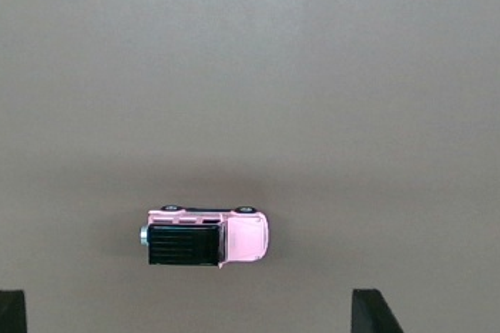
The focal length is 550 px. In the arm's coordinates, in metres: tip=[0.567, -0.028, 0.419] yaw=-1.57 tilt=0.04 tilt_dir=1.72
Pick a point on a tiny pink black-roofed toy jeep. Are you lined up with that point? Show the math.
Tiny pink black-roofed toy jeep: pixel (208, 238)
Going straight down, the gripper lands at: (231, 113)
Error right in the image ~ -0.023 m
Error up in the image ~ -0.117 m
Image right, in the arm's axes = (cos(yaw), sin(yaw)) = (cos(-1.57), sin(-1.57)) = (0.001, -1.000)
Image up, in the arm's axes = (-sin(yaw), cos(yaw)) = (1.000, 0.001)
Move = error right * image right + error up * image up = -0.023 * (0.001, -1.000) + (-0.117) * (1.000, 0.001) = (-0.117, 0.023) m
Target = tip + move = (0.567, -0.028) + (-0.117, 0.023) = (0.450, -0.005) m
Distance to move = sqrt((-0.117)**2 + 0.023**2) = 0.119 m
Lined up (within 0.02 m)? 0.119 >= 0.02, so no
